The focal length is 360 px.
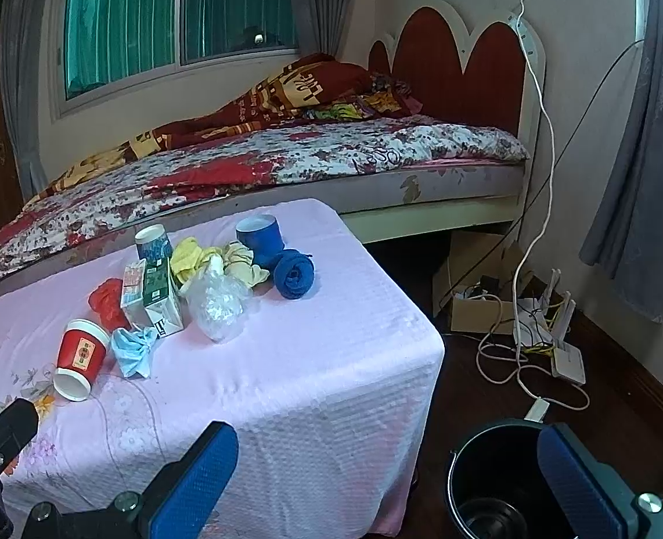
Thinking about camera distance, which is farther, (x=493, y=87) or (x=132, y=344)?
(x=493, y=87)

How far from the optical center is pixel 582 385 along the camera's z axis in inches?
29.99

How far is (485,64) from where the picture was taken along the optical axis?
1067 mm

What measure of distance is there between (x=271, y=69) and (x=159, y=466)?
222.0 cm

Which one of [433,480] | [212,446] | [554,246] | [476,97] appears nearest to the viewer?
[212,446]

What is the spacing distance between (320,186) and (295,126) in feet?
2.467

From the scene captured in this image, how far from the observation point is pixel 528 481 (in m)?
0.478

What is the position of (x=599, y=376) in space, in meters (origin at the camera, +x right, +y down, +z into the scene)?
(0.776, 0.291, 0.784)

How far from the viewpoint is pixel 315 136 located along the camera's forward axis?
118.5cm

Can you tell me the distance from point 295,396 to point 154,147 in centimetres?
145.8

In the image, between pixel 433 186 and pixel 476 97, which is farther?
pixel 476 97

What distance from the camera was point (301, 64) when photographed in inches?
68.17

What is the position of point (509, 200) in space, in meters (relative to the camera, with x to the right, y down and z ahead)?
(0.579, -0.248, 1.063)

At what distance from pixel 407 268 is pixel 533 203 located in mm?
531

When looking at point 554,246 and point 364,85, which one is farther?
point 364,85

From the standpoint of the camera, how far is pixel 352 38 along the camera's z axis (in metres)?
1.965

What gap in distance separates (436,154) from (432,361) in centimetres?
74.4

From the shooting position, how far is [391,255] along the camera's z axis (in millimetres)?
1345

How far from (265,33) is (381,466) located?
8.048 ft

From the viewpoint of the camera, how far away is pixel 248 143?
45.04 inches

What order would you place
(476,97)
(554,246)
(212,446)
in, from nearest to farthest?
(212,446), (554,246), (476,97)

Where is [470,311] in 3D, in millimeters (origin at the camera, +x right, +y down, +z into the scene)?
(405, 118, 976)

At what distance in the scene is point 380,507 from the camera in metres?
0.468
